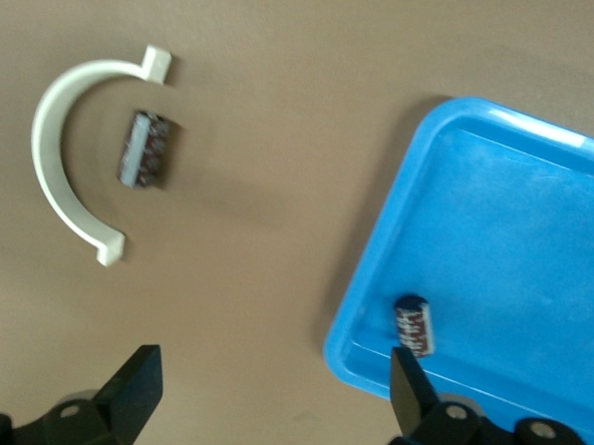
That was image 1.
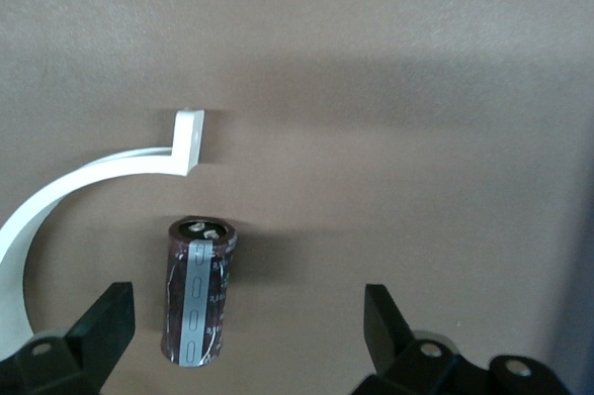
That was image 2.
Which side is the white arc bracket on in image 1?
left
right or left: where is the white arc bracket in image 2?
left
